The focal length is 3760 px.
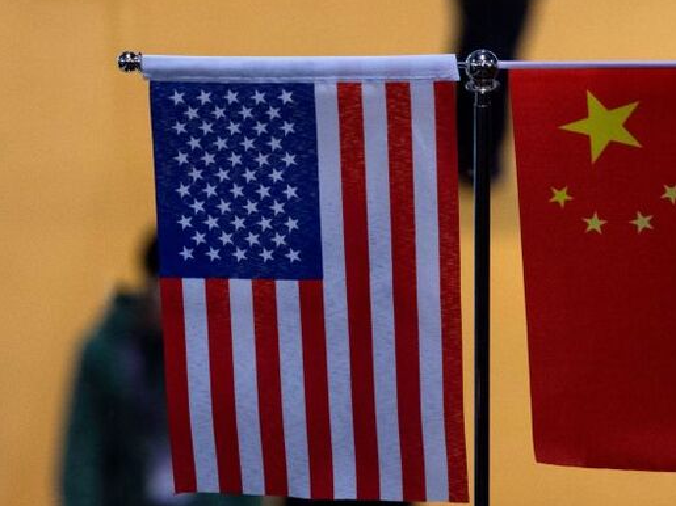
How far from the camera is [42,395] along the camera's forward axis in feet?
35.8

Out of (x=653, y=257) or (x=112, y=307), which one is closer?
(x=653, y=257)

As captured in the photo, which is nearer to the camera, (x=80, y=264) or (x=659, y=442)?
(x=659, y=442)

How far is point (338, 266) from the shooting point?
516 centimetres

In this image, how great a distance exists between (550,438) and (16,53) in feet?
32.0

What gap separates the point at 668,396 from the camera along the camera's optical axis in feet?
17.3

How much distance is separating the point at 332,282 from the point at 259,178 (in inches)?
7.8

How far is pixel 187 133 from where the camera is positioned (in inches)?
199

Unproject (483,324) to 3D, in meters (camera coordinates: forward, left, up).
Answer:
(4.94, -0.19, -0.09)

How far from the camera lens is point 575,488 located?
32.5 ft

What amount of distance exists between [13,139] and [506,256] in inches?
169

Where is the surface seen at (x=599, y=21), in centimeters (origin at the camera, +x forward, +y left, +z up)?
(1387, -96, 85)

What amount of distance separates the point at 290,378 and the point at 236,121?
47cm

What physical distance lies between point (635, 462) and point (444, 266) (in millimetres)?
438

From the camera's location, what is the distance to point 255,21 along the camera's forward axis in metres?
14.8

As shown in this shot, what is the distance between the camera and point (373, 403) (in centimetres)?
533

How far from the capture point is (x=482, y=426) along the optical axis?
501 cm

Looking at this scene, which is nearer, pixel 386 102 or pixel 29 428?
pixel 386 102

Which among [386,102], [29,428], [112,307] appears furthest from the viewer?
[29,428]

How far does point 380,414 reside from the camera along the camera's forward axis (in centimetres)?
535

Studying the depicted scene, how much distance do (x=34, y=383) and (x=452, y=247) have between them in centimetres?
602

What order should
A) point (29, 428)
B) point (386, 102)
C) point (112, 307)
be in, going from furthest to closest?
1. point (29, 428)
2. point (112, 307)
3. point (386, 102)

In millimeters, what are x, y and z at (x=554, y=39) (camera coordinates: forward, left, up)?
(13553, -779, 768)
